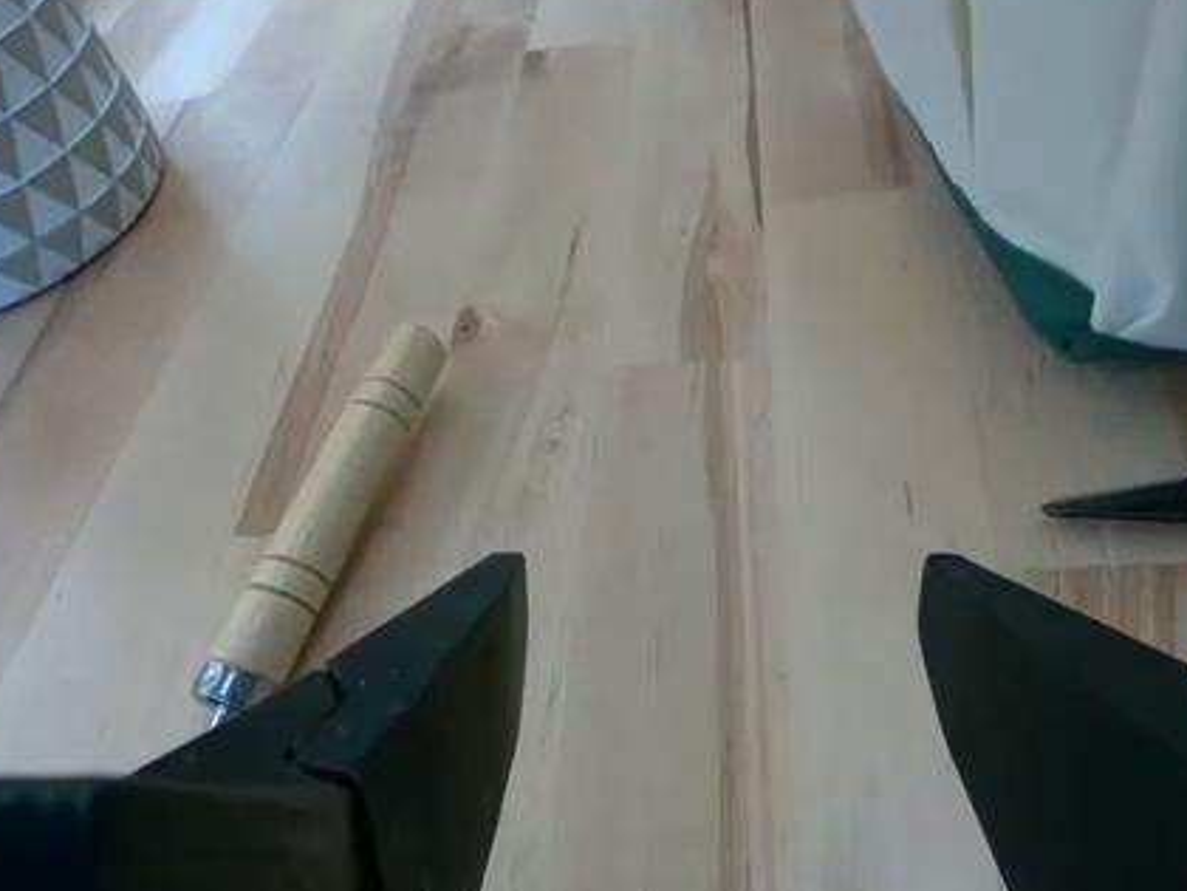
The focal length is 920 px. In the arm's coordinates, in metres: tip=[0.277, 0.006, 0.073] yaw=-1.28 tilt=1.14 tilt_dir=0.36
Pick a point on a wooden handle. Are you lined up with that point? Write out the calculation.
Wooden handle: pixel (261, 637)
Spot straight below the gripper: (762, 830)
Gap right in the image ≈ -0.098 m
Gap up in the image ≈ 0.038 m
Image right, in the arm's axes = (cos(yaw), sin(yaw)) = (cos(-1.28), sin(-1.28)) = (0.287, -0.958)
Image up, in the arm's axes = (-sin(yaw), cos(yaw)) = (0.958, 0.287)
Move = gap right × image right + gap up × image up = -0.098 × (0.287, -0.958) + 0.038 × (0.958, 0.287) = (0.008, 0.105) m
Target = tip + move = (0.277, 0.006) + (0.008, 0.105) = (0.285, 0.111) m
Length of the move = √(0.008² + 0.105²) = 0.105 m
Lined up (within 0.02 m)? 0.105 ≥ 0.02, so no
